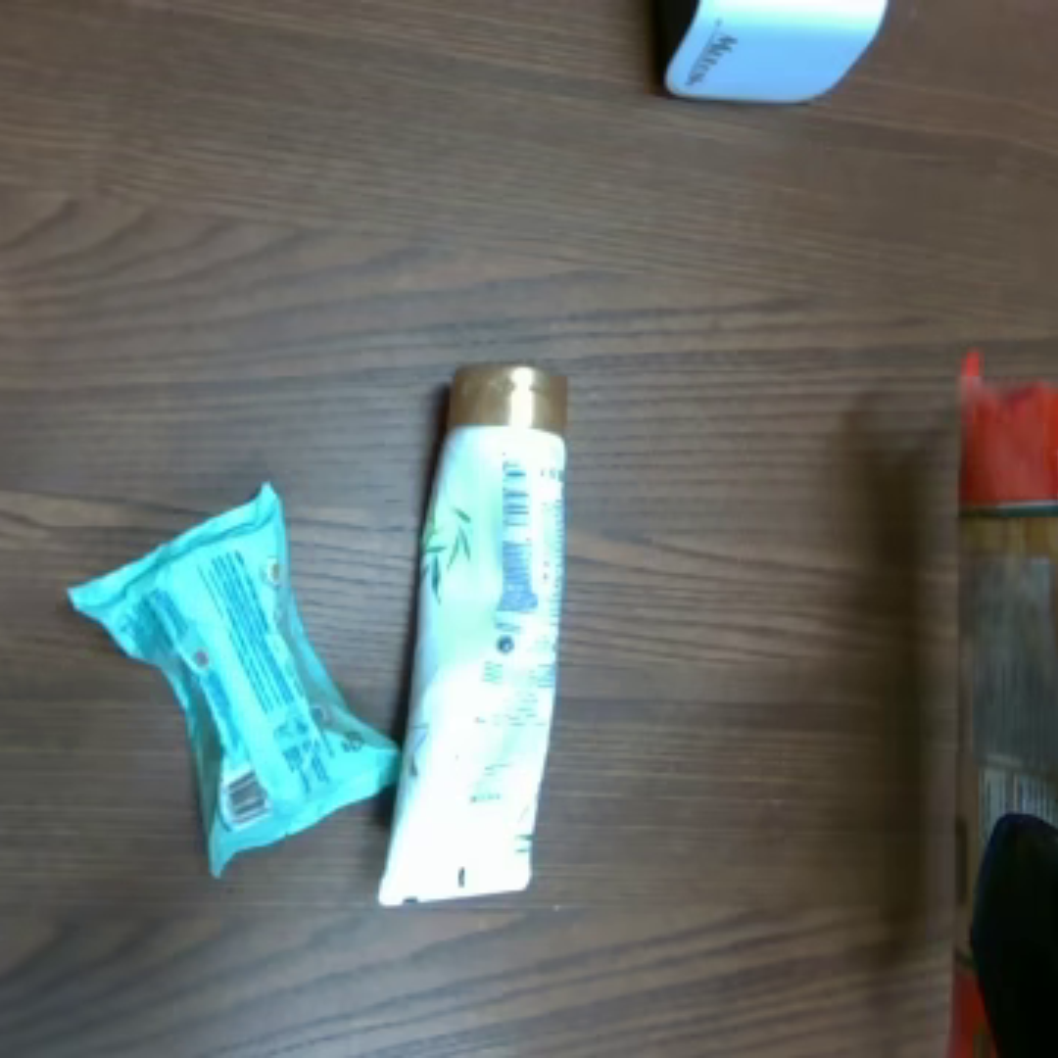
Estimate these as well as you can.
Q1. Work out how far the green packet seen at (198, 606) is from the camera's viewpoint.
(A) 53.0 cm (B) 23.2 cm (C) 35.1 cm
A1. C

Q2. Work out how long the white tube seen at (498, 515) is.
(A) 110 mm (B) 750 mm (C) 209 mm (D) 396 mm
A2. C

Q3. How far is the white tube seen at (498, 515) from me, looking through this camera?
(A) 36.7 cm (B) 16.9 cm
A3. A

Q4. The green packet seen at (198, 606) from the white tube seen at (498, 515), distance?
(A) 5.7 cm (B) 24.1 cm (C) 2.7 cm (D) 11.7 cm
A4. D

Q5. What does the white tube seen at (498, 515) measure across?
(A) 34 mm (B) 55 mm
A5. B

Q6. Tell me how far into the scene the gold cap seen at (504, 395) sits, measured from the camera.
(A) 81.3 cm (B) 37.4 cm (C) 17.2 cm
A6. B

